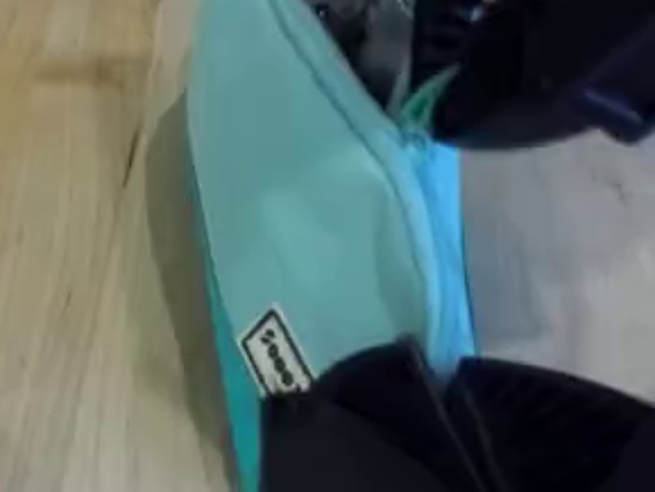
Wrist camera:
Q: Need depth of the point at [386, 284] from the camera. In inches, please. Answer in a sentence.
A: The estimated depth of the point at [386, 284] from the camera is 8.4in.
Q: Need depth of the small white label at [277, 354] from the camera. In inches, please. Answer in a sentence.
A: The estimated depth of the small white label at [277, 354] from the camera is 9.0in.
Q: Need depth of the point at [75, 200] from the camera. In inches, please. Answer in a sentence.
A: The estimated depth of the point at [75, 200] from the camera is 12.3in.
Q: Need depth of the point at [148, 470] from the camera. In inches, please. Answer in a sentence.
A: The estimated depth of the point at [148, 470] from the camera is 10.2in.
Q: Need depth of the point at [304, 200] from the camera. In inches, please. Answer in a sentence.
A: The estimated depth of the point at [304, 200] from the camera is 8.9in.
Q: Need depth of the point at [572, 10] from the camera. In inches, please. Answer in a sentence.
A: The estimated depth of the point at [572, 10] from the camera is 7.0in.
